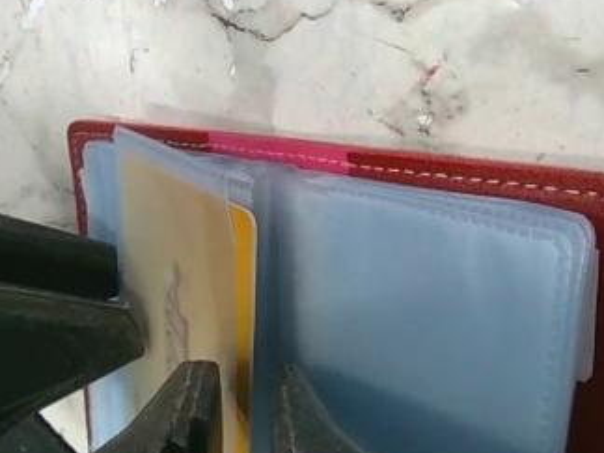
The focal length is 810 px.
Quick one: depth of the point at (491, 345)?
0.113 metres.

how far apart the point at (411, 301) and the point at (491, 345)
0.015 metres.

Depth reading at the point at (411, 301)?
0.123 metres.

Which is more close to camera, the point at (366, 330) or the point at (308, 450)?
The point at (308, 450).

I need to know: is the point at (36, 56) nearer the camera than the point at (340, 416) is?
No.

